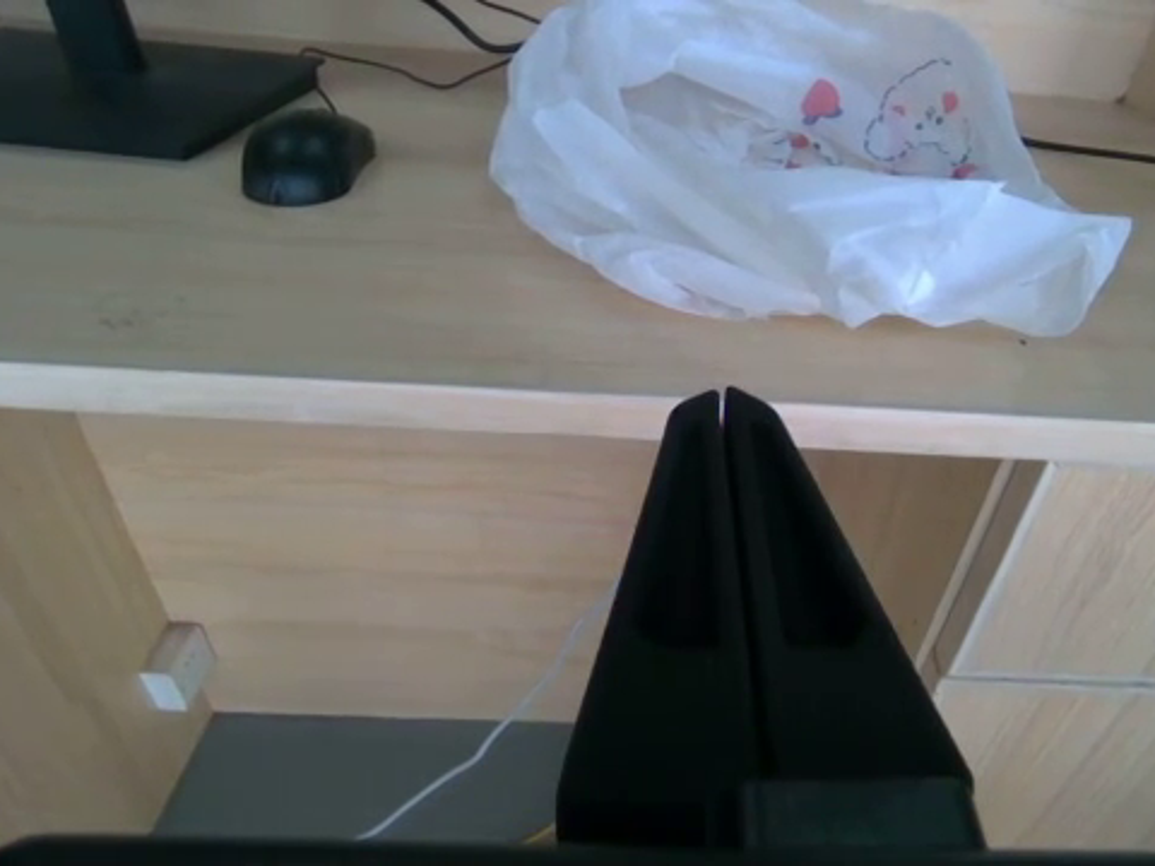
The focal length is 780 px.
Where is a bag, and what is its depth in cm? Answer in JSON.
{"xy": [824, 109], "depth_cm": 47.0}
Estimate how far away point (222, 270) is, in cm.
31.8
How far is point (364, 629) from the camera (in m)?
1.038
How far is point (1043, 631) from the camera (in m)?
0.331
